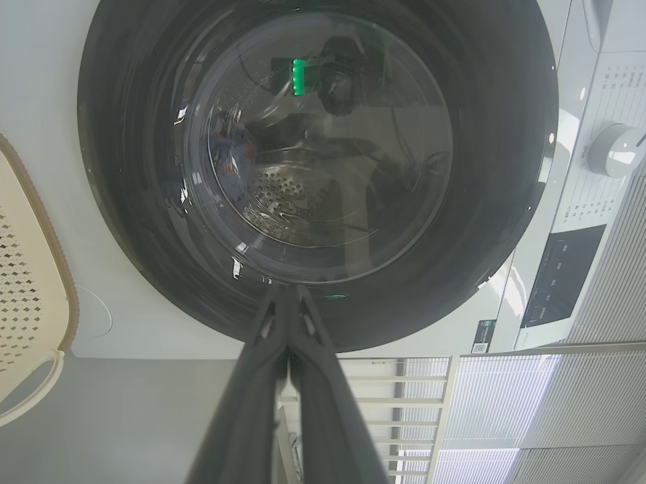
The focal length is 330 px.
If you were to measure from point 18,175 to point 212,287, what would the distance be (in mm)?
250

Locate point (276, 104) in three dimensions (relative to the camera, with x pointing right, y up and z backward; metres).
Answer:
(-0.051, 0.153, -0.357)

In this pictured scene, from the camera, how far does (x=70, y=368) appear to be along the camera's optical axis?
53.2cm

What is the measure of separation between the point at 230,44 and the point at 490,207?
1.012 feet

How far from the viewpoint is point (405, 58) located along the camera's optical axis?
0.32 meters

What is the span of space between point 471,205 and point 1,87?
52.6 centimetres

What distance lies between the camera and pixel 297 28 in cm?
30.6

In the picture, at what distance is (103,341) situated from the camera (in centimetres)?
49.5

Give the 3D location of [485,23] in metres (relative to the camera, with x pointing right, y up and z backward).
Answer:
(0.140, 0.189, -0.282)

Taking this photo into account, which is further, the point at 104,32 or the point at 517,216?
the point at 517,216

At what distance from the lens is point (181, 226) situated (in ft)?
1.22

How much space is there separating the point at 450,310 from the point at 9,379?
0.50 meters

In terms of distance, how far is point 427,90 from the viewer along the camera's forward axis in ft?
1.09

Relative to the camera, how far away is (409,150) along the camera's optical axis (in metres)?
0.37

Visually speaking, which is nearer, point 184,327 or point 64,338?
point 64,338

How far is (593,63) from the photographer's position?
0.31 metres

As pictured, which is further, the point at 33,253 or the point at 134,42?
the point at 33,253

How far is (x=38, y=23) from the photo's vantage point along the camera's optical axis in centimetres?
28.6

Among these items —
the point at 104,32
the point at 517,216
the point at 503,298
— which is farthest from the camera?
the point at 503,298

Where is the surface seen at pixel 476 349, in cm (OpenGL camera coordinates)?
(21.7, -15.4, -48.6)

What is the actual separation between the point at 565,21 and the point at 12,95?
1.839 feet

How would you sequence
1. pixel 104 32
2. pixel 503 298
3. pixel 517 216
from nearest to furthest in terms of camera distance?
pixel 104 32
pixel 517 216
pixel 503 298

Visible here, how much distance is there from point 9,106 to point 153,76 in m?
0.19
